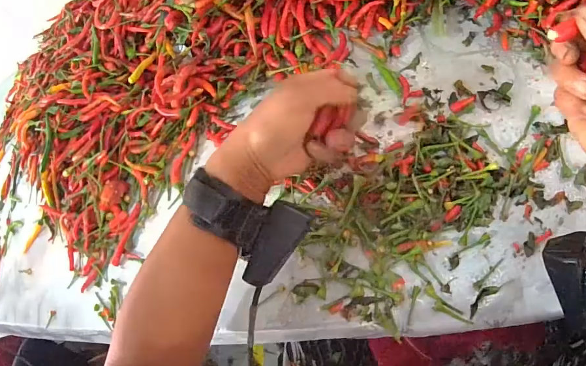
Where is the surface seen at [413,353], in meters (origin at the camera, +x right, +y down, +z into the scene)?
(0.264, 0.383, 0.812)

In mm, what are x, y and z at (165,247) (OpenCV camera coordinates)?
(-94, 45, 279)

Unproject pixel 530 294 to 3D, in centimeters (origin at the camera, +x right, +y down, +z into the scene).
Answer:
(18.7, 8.7, 27.0)

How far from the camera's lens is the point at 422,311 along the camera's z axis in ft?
0.981

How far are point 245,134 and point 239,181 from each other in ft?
0.114

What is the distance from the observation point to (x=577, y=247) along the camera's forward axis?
0.208 meters

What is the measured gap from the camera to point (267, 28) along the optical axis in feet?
1.536

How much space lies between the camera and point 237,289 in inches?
14.23

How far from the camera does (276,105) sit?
28.1 centimetres

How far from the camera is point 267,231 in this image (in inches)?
12.29

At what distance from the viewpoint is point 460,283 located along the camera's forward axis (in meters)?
0.298

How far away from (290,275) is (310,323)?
0.160 feet

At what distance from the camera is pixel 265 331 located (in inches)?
12.90

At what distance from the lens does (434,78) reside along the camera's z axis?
0.389 metres
